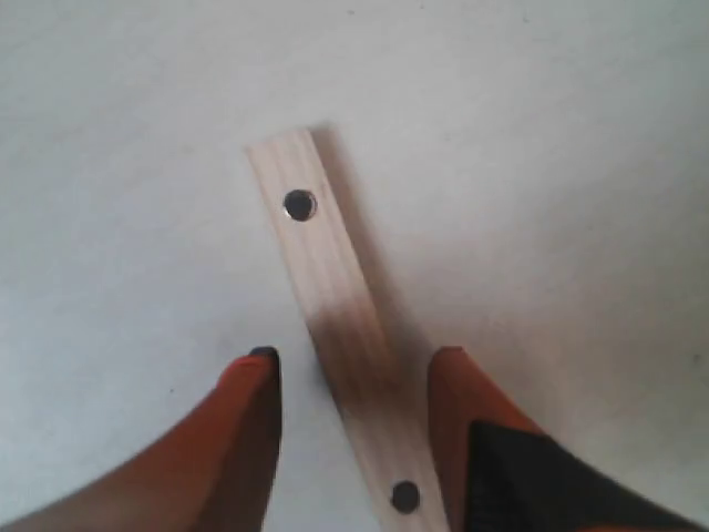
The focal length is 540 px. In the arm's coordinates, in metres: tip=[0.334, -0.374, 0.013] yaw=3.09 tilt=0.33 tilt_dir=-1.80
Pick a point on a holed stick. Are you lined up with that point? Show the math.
Holed stick: at (334, 321)
Spot straight below the gripper: (356, 374)
Offset right in the picture ≈ -0.005 m
Offset up in the picture ≈ 0.012 m
Picture right, in the arm's axes = (cos(yaw), sin(yaw)) = (cos(3.09), sin(3.09)) = (-0.999, 0.052)
Picture up, in the arm's axes = (-sin(yaw), cos(yaw)) = (-0.052, -0.999)
Move = offset right * picture right + offset up * picture up = -0.005 * (-0.999, 0.052) + 0.012 * (-0.052, -0.999) = (0.004, -0.012) m
Target = tip + move = (0.334, -0.374) + (0.004, -0.012) = (0.338, -0.386) m
Distance to move = sqrt(0.004^2 + (-0.012)^2) = 0.013 m
Lined up (within 0.02 m)? 0.013 < 0.02, so yes
